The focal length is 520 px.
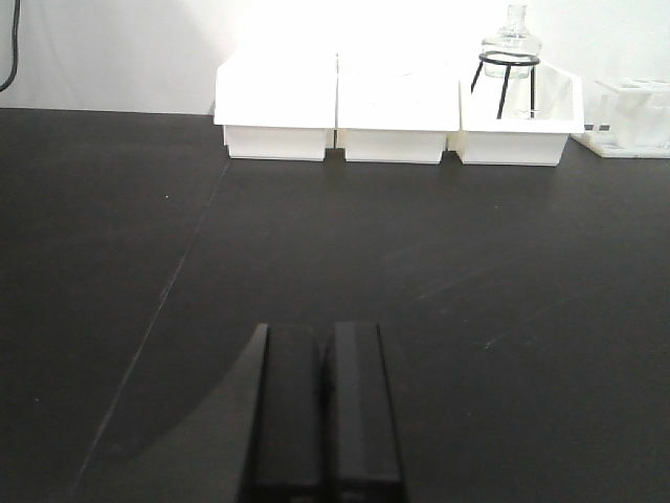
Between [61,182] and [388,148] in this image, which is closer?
[61,182]

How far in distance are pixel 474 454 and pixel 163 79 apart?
0.745m

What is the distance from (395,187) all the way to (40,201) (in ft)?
1.285

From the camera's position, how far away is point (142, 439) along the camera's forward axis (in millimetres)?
289

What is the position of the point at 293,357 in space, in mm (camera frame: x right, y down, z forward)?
(-5, 25, 99)

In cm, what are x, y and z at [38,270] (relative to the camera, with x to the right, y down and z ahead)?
(-23.5, 3.5, 43.4)

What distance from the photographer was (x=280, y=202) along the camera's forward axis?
0.571 meters

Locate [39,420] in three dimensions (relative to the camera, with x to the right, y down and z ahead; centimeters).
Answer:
(-16.0, 11.0, 29.8)

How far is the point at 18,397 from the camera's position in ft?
1.027

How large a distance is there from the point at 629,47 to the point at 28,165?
34.93 inches

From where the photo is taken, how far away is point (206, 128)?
0.799 meters

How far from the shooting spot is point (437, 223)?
0.535 metres

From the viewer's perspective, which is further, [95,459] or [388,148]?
[388,148]

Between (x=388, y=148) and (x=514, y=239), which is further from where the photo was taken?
(x=388, y=148)

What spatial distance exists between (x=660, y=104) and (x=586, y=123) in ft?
0.421

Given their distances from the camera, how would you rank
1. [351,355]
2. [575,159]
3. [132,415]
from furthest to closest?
[575,159], [132,415], [351,355]

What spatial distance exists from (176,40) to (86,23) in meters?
0.136

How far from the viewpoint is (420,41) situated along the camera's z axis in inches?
32.03

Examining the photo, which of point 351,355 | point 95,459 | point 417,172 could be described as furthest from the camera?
point 417,172

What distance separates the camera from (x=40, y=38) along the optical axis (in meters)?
0.812

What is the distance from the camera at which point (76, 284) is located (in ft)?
1.374

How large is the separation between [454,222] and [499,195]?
0.100m

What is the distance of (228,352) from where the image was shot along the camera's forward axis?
0.354 m
